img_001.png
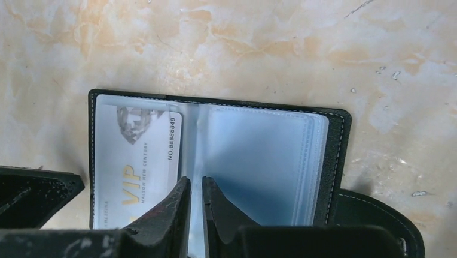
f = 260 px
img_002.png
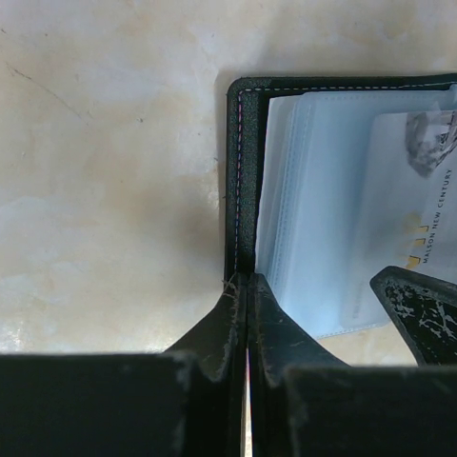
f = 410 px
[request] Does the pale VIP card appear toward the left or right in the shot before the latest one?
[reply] left
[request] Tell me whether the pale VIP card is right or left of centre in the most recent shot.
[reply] right
